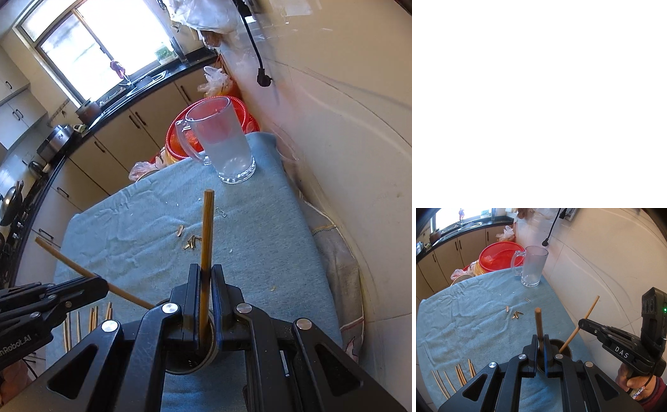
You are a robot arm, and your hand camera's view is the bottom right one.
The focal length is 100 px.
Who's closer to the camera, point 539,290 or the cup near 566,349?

cup near 566,349

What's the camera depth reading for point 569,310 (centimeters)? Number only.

52.1

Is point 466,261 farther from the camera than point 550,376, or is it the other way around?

point 466,261

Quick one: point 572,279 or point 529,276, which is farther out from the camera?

point 572,279

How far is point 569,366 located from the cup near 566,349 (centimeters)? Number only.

14.0

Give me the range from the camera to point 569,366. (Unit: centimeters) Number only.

6.6

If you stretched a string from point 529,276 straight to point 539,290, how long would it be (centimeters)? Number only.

7.3

